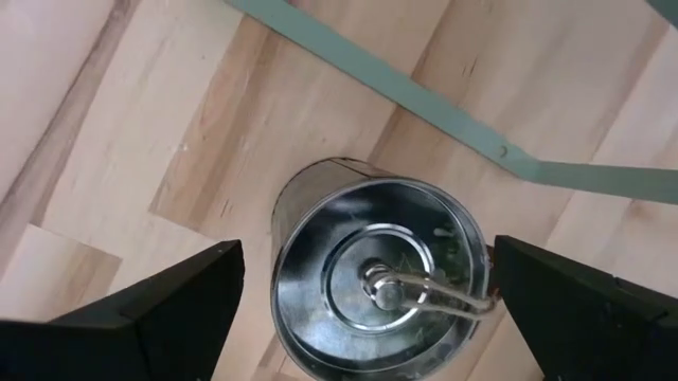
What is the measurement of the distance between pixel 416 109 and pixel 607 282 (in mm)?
148

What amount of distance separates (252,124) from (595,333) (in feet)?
0.550

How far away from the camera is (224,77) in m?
0.180

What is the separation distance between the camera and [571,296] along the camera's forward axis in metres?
0.075

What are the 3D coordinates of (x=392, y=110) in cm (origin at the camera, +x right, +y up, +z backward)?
(3.0, 4.9, -20.1)

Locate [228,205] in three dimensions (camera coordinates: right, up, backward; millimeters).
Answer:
(-63, -7, -189)

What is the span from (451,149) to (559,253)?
0.376 ft

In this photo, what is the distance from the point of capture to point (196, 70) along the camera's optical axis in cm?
17.6

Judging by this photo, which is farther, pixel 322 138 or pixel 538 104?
pixel 538 104

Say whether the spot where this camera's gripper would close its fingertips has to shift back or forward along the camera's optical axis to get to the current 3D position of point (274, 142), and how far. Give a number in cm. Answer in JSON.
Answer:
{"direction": "forward", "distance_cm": 8.0}

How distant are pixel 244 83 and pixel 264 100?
13 mm

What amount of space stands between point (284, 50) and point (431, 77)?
0.087m

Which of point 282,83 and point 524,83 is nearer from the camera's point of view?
point 282,83

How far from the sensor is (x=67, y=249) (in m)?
0.176

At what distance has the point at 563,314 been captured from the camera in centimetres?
7.8

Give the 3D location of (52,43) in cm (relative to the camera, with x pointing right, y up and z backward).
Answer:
(-13.8, 7.2, -16.2)

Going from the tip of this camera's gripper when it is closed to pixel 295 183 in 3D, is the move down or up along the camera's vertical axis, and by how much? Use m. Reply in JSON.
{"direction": "up", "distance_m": 0.024}

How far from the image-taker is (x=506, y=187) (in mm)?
225

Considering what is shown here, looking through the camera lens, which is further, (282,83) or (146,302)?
(282,83)

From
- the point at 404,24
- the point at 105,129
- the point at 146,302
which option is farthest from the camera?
the point at 404,24

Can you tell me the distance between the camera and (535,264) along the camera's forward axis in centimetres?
8.6

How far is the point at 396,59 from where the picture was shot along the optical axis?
0.645 ft

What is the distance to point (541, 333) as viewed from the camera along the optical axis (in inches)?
3.34

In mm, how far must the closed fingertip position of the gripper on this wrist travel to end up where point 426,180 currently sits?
114

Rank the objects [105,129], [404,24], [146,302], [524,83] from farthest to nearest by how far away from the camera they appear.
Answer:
[524,83] > [404,24] > [105,129] > [146,302]

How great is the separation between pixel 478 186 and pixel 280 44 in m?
0.147

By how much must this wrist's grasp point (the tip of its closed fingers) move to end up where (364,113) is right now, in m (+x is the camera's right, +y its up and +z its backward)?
(0.003, 0.065, -0.088)
